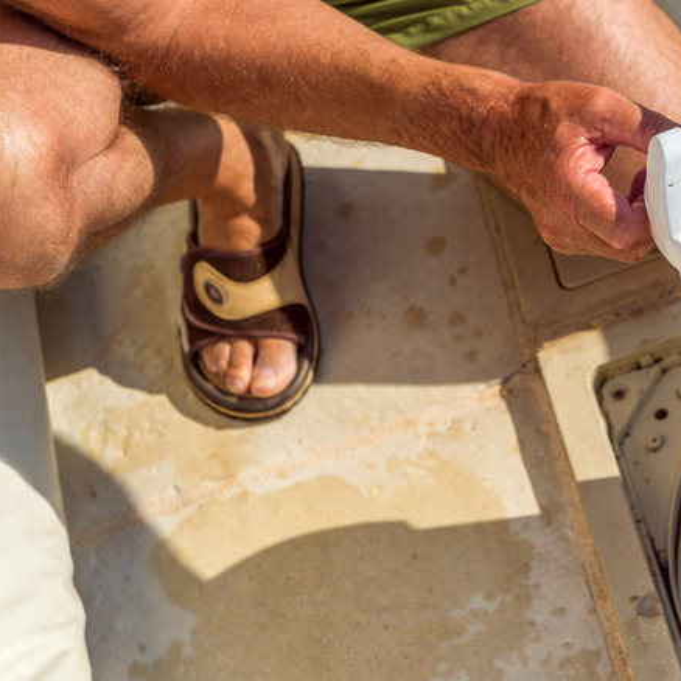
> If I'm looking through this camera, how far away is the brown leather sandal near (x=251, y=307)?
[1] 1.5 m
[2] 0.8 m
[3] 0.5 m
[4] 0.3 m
1
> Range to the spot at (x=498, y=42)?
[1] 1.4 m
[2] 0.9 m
1
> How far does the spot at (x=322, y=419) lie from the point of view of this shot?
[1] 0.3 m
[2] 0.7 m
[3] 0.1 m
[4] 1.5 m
4
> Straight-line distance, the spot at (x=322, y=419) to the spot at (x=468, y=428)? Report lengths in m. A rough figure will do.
0.1 m
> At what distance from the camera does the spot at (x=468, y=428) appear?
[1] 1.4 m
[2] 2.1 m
1
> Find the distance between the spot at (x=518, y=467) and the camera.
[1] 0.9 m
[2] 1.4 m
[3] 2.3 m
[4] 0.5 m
2
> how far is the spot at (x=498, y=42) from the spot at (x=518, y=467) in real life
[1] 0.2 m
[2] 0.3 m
2
